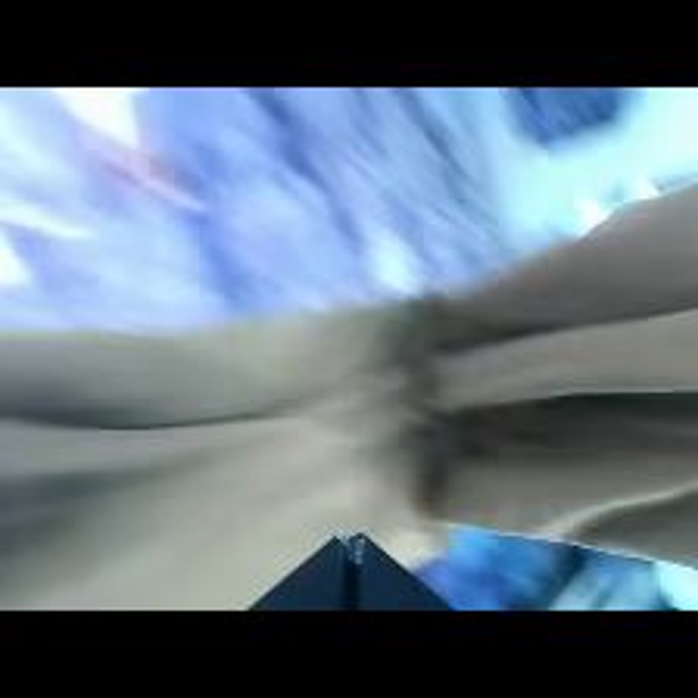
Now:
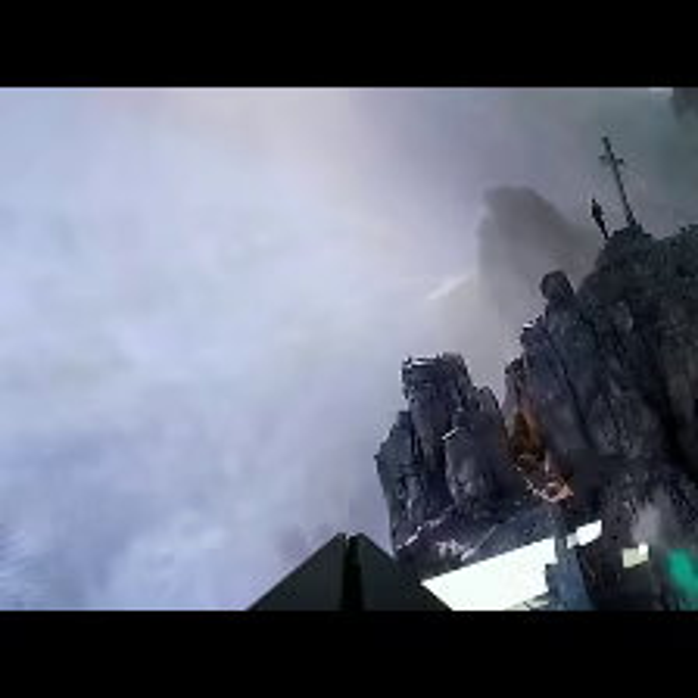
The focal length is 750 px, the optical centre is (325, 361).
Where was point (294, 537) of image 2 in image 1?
out of view
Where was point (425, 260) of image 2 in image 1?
[72, 167]
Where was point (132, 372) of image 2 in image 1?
out of view
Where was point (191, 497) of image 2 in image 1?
out of view
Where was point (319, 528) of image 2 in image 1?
out of view
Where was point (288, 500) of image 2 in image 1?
out of view
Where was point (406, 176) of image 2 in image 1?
out of view
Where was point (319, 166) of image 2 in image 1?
out of view
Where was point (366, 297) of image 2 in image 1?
out of view
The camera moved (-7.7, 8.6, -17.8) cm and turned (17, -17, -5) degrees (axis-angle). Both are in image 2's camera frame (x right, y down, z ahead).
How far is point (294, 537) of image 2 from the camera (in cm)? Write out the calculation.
Same point in image 1: out of view, so can't triangulate
Estimated depth ≈ 44.1 cm
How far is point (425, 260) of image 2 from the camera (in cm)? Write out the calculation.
Same point in image 1: (72, 167)
Lens distortion: small
Without the rotation = (72, 167) rotated by (-17, 17, 5) degrees = (316, 389)
Parallax in y = 389 − 260 = 129 px
Pixels from centre = 389 − 361 = 28 px
Depth = (focal length × move down − pixels from centre × move ahead) / parallax = (750 × 8.6 − 28 × (-17.8)) / 129 = (6450 − (-498.4)) / 129 = 6948.4 / 129 = 53.9 cm
